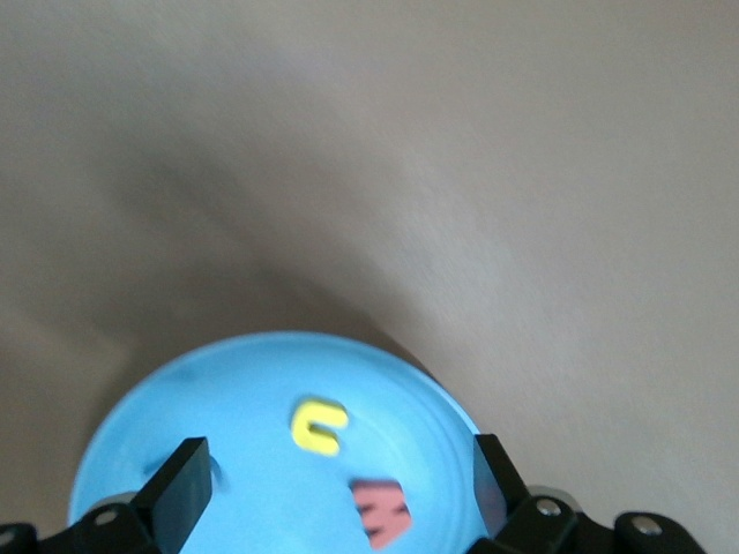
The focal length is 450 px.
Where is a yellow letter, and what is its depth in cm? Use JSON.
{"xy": [303, 426], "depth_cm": 21.2}
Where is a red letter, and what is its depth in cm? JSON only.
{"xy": [381, 510], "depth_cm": 22.2}
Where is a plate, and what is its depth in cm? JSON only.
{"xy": [174, 404], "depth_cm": 20.0}
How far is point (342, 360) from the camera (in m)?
0.203
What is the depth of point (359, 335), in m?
0.216
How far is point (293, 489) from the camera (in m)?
0.221
